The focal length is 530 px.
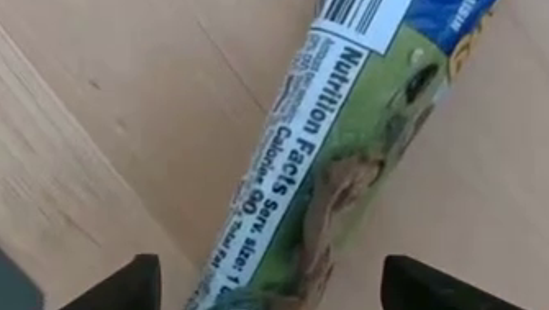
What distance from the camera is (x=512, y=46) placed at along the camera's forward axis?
121 millimetres

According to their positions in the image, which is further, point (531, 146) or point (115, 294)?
point (531, 146)

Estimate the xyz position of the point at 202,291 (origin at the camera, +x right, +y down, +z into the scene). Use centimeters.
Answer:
(-1.4, 2.6, 9.9)

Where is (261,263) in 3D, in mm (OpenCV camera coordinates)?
(-3, 20, 97)

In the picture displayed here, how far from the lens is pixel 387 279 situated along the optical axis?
10.7 cm

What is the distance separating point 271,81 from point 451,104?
4.0 centimetres

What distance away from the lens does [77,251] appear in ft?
0.39

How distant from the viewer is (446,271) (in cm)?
12.5

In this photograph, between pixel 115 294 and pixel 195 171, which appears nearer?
pixel 115 294

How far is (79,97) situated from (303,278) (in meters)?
0.06

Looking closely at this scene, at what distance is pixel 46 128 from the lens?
11.4cm

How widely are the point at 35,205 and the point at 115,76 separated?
35mm

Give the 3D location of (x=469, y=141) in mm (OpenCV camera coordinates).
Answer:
(43, -3, 122)

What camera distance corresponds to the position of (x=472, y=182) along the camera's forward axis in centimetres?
12.3

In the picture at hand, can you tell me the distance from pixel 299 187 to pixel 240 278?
2.0 centimetres

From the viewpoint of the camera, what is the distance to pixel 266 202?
0.09 metres

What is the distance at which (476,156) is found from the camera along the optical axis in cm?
12.3

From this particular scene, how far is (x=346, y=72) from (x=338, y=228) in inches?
1.13

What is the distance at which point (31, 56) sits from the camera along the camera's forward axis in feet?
0.37

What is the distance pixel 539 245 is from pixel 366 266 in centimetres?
4.0

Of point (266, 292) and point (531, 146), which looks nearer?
point (266, 292)
